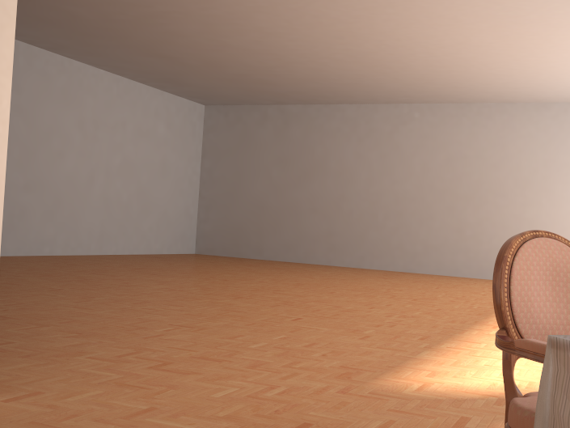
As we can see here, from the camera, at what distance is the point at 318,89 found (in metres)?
16.1

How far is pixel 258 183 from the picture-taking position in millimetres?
18626

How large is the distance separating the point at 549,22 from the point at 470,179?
6.60m

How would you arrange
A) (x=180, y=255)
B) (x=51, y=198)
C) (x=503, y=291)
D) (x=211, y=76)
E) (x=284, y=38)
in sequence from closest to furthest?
(x=503, y=291), (x=284, y=38), (x=51, y=198), (x=211, y=76), (x=180, y=255)

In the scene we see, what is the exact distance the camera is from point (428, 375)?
4.56 m

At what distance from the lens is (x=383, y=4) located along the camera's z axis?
9800mm

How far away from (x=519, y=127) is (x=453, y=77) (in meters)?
2.91

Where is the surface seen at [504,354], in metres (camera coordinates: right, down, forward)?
(0.68, 0.43, 2.19)

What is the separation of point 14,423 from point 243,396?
3.79 ft

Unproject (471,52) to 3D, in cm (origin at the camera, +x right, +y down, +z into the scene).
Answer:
(312, -270, 1194)

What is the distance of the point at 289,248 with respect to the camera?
18.2 m

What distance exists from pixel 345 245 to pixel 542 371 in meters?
15.9

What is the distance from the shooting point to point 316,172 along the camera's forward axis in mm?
17953

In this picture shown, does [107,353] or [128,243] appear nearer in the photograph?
[107,353]

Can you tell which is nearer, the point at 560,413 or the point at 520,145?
the point at 560,413

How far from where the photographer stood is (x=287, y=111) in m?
18.4

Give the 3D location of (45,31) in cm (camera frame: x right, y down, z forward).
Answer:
(-417, -317, 1268)

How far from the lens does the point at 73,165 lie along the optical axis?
14.9 meters

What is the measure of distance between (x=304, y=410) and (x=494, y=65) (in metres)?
10.6

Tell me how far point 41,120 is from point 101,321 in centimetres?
912

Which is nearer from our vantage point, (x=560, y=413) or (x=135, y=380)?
(x=560, y=413)

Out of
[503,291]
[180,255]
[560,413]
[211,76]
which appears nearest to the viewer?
[560,413]

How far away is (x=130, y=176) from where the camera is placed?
16.7 meters
